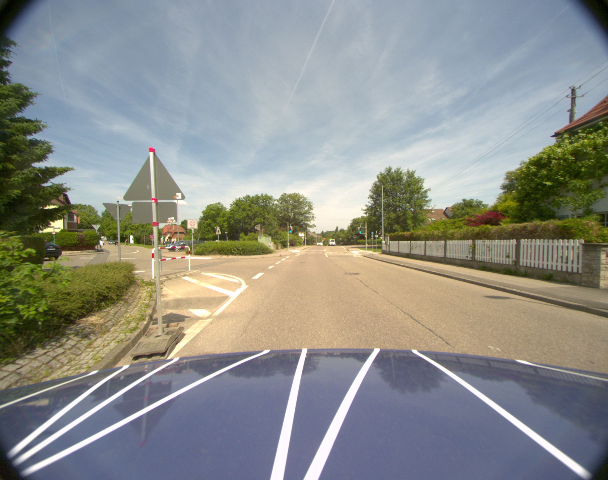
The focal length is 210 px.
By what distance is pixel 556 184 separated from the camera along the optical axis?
10.1 meters

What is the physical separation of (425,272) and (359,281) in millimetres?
4499

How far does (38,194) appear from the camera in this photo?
7598mm

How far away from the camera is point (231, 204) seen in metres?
71.2

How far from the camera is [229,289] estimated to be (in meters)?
7.55

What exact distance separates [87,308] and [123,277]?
7.85 feet

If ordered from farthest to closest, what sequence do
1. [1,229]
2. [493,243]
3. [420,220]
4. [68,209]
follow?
1. [420,220]
2. [493,243]
3. [68,209]
4. [1,229]

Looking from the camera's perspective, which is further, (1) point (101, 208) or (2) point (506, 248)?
(2) point (506, 248)

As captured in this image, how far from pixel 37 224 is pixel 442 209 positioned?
271ft

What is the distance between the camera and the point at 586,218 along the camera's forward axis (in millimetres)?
9213

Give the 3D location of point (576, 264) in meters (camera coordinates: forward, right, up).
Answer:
(6.44, 8.17, -0.67)

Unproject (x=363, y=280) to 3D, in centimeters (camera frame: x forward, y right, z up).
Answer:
(890, 242, -160)

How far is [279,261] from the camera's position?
59.4 ft

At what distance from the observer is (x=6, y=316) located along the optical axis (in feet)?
7.40

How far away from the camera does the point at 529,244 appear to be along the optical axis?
8342 millimetres

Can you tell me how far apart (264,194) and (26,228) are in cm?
5379

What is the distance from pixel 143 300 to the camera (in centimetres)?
589

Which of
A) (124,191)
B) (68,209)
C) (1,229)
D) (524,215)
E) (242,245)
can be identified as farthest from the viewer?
(242,245)

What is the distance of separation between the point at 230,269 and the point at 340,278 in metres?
6.97

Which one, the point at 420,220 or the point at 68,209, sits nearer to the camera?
the point at 68,209

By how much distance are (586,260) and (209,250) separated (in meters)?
22.4

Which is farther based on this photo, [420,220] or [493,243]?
[420,220]

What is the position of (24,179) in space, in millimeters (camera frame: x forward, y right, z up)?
(6814, -8969, 1991)
